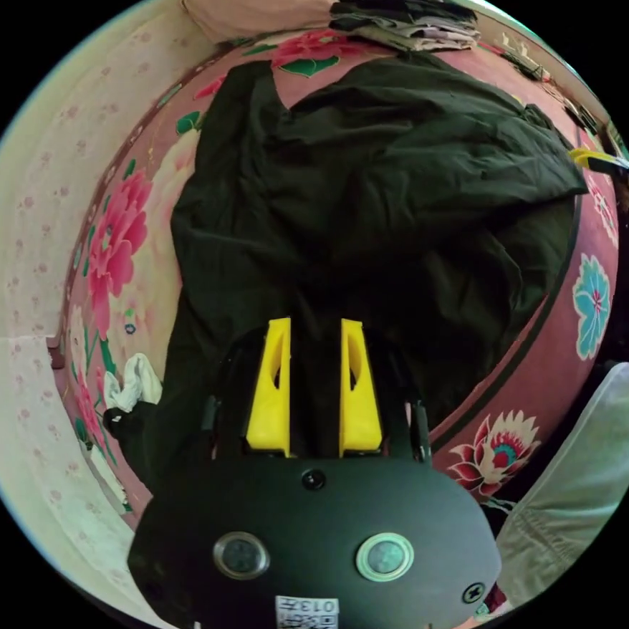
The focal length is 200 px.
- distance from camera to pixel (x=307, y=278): 0.225 meters
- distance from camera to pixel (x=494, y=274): 0.133 meters
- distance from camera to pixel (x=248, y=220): 0.248 meters
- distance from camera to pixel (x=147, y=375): 0.317 meters
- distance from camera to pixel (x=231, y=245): 0.230 meters
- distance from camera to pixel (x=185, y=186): 0.281 meters
